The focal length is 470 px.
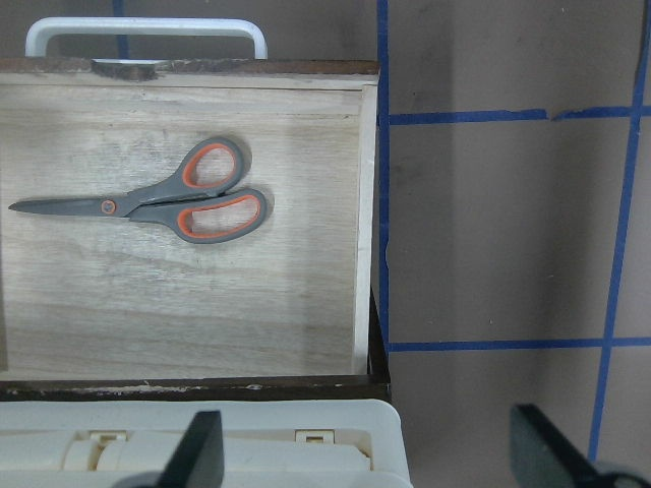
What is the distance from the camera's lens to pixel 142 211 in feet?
1.183

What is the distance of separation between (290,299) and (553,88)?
31.2 cm

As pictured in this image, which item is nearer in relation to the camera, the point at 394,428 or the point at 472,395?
the point at 394,428

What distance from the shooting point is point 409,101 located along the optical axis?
0.445 meters

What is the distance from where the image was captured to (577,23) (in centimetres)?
42.4

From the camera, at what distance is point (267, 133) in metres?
0.347

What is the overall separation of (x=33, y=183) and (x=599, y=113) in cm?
49.6

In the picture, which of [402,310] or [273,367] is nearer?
[273,367]

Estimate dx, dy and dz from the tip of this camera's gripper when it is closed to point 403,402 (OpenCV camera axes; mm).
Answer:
(73, 117, 367)

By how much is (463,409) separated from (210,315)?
0.314m

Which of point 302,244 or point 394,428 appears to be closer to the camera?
point 394,428

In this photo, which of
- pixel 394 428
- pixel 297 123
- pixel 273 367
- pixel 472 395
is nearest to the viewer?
pixel 394 428

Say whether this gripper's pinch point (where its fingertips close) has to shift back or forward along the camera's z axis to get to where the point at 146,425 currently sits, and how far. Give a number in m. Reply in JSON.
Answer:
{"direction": "forward", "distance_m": 0.113}

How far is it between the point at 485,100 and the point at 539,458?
1.262 feet

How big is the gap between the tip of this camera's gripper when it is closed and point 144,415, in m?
0.174

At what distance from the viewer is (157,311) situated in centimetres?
37.8

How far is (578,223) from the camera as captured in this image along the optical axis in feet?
1.542

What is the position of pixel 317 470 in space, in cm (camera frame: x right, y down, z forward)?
(-0.5, 12.0, 25.1)

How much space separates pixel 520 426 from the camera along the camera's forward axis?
13.6 cm

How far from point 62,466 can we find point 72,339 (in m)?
0.158

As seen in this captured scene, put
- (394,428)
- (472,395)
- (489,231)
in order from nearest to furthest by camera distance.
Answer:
(394,428), (489,231), (472,395)

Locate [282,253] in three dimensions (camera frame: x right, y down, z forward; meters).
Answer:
(-0.035, 0.006, 0.367)

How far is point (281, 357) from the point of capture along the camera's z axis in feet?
1.258

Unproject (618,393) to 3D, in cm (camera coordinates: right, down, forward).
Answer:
(32.1, 16.3, 51.6)

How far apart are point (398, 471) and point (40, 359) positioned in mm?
307

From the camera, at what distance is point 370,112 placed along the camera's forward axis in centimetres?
31.4

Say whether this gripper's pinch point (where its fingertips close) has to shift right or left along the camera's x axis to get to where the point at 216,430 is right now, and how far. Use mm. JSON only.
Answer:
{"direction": "left", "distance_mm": 45}
